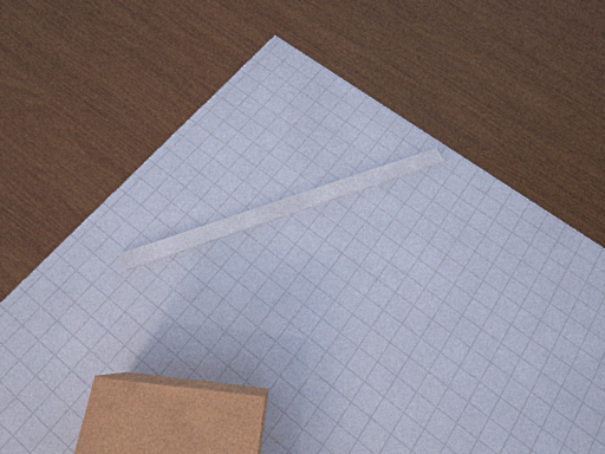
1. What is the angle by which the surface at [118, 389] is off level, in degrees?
0
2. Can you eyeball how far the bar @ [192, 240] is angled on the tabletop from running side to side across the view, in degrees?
21
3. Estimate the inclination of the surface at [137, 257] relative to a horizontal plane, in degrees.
1
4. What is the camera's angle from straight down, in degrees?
19
